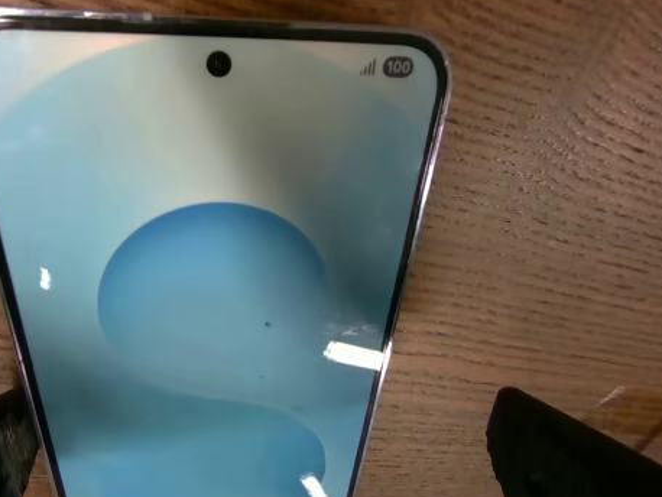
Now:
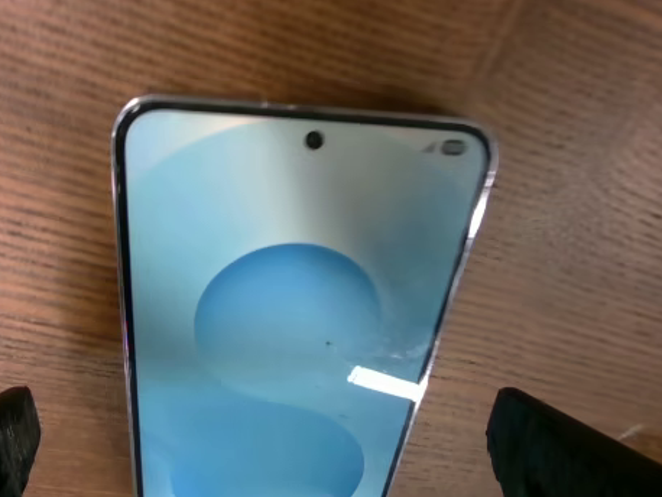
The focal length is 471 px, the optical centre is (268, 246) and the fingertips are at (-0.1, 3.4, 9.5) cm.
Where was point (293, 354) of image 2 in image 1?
[228, 340]
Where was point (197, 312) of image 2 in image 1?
[100, 295]
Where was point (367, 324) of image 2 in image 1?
[312, 298]
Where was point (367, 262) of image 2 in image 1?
[306, 222]
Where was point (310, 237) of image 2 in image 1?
[231, 194]
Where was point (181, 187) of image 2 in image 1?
[52, 135]
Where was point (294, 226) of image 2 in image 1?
[210, 180]
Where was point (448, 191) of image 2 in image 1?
[398, 126]
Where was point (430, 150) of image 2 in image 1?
[369, 72]
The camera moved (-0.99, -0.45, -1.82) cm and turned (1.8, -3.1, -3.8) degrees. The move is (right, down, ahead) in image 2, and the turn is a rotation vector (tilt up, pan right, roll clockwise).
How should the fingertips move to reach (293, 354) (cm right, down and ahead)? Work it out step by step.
In image 1: (228, 340)
Lens distortion: small
Corrected for the turn = (228, 340) rotated by (-1.8, 3.1, 3.8) degrees = (247, 353)
Disparity in x = 247 − 293 = -46 px
Pixels from centre = 247 − 268 = -21 px
Depth = (focal length × move right − pixels from centre × move ahead) ÷ disparity = (471 × (-0.99) − (-21) × (-1.82)) ÷ (-46) = (-466.29 − 38.22) ÷ (-46) = -504.51 ÷ (-46) = 11.0 cm
Right of the camera = (x − centre x) × depth ÷ focal length = (293 − 268) × 11.0 ÷ 471 = 0.6 cm
Down from the camera = (y − centre y) × depth ÷ focal length = (354 − 246) × 11.0 ÷ 471 = 2.5 cm
From the fingertips = (right, down, depth) − fingertips = (0.6, 2.5, 11.0) − (-0.1, 3.4, 9.5) = (0.7, -0.9, 1.5) cm
Is that point where the fingertips would close? no
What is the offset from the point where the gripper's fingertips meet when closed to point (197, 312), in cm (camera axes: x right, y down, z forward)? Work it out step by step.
In image 1: (100, 295)
Lens distortion: small
Corrected for the turn = (100, 295) rotated by (-1.8, 3.1, 3.8) degrees = (124, 299)
Disparity in x = 124 − 197 = -73 px
Pixels from centre = 124 − 268 = -144 px
Depth = (focal length × move right − pixels from centre × move ahead) ÷ disparity = (471 × (-0.99) − (-144) × (-1.82)) ÷ (-73) = (-466.29 − 262.08) ÷ (-73) = -728.37 ÷ (-73) = 10.0 cm
Right of the camera = (x − centre x) × depth ÷ focal length = (197 − 268) × 10.0 ÷ 471 = -1.5 cm
Down from the camera = (y − centre y) × depth ÷ focal length = (312 − 246) × 10.0 ÷ 471 = 1.4 cm
From the fingertips = (right, down, depth) − fingertips = (-1.5, 1.4, 10.0) − (-0.1, 3.4, 9.5) = (-1.4, -2.0, 0.5) cm
Is that point where the fingertips would close? maybe
